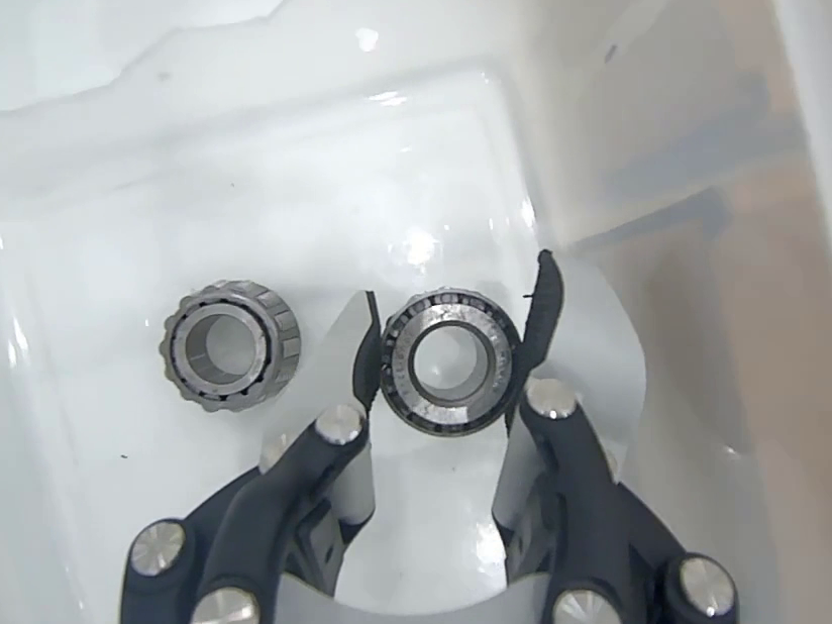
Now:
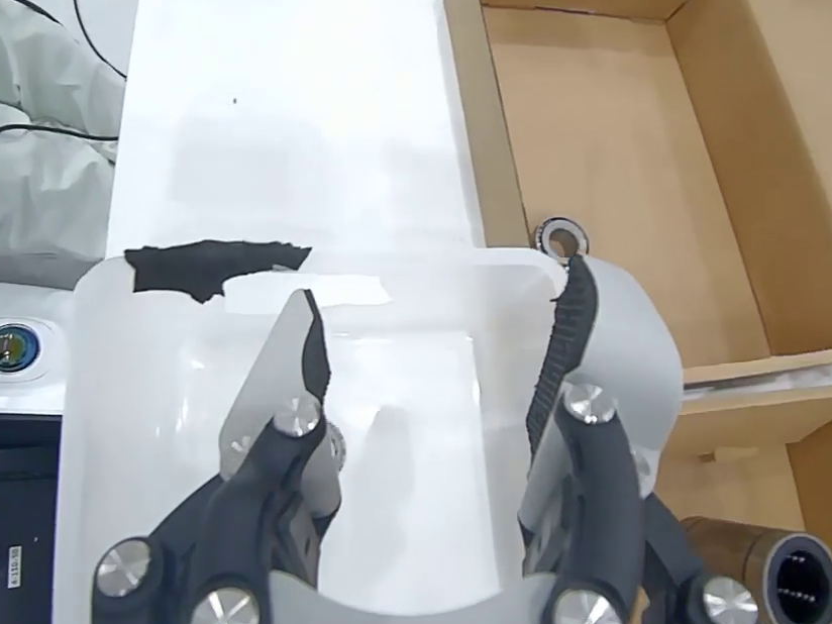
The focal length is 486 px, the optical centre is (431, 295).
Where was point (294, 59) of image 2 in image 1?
out of view
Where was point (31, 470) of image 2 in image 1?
hidden
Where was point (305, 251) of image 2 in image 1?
out of view
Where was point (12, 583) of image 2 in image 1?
hidden
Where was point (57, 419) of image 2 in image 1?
hidden
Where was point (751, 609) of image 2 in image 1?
on the gripper
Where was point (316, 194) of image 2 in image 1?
out of view
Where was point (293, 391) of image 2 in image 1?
moved
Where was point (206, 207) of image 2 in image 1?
out of view
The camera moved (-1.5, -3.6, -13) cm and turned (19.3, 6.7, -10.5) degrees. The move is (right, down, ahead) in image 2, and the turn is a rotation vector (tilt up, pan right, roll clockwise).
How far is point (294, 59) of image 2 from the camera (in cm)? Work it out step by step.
In image 1: out of view, so can't triangulate
Depth by eye ≈ 33.1 cm
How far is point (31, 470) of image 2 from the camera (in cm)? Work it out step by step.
In image 1: hidden, so can't triangulate
Depth by eye ≈ 50.6 cm
